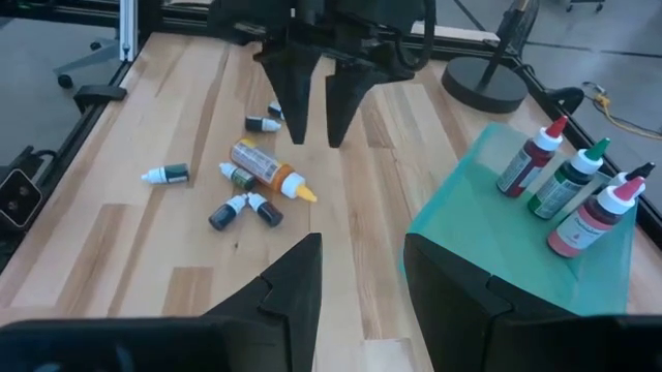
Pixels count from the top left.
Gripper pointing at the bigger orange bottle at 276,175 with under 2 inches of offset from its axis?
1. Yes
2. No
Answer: 2. No
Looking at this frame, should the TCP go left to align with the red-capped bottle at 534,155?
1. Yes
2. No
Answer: 2. No
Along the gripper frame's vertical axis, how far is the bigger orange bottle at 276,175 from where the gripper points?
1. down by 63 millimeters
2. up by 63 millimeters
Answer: 1. down by 63 millimeters
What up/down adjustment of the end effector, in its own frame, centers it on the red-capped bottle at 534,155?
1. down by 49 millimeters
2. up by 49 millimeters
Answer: 1. down by 49 millimeters
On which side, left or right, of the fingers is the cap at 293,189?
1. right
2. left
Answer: 2. left
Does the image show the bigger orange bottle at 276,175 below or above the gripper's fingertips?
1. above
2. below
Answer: 1. above
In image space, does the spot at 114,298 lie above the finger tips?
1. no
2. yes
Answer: 1. no
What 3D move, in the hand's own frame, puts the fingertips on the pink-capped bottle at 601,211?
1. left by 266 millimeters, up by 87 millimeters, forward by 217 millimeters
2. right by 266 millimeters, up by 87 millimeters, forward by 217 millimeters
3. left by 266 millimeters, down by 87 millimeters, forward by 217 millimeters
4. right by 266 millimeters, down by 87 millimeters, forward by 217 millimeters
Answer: 4. right by 266 millimeters, down by 87 millimeters, forward by 217 millimeters
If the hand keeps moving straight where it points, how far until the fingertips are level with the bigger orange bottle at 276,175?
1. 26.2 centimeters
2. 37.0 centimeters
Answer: 1. 26.2 centimeters
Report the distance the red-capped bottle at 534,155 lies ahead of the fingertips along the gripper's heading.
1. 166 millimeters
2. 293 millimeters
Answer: 2. 293 millimeters
